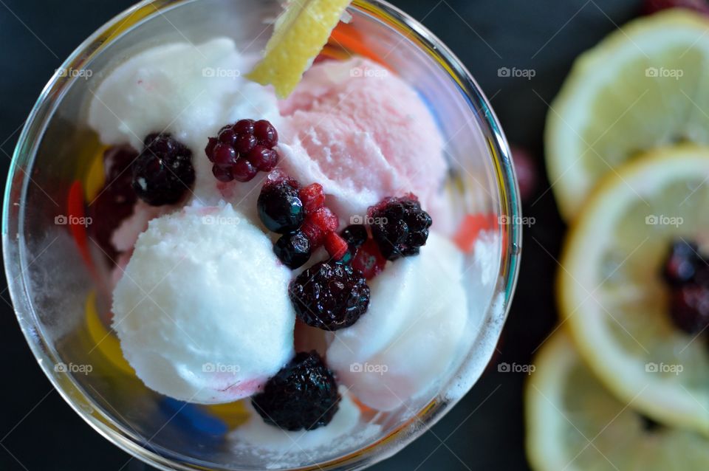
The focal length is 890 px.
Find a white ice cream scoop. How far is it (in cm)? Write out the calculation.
Location: (204, 306)
Endpoints: (193, 207), (215, 402)
Span in pixels = √((215 - 193)² + (402 - 207)²) = 196 px
Physical span ≈ 4.6 cm
Depth = focal length × physical span / span in pixels = 890 × 4.6 / 196 = 20.9 cm
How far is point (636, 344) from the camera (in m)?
0.271
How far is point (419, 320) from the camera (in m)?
0.222
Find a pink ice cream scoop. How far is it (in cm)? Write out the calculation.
Location: (360, 137)
Endpoints: (291, 96), (442, 181)
Span in pixels = √((442 - 291)² + (181 - 96)²) = 173 px
Physical span ≈ 4.4 cm
Depth = focal length × physical span / span in pixels = 890 × 4.4 / 173 = 22.6 cm
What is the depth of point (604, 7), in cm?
27.1
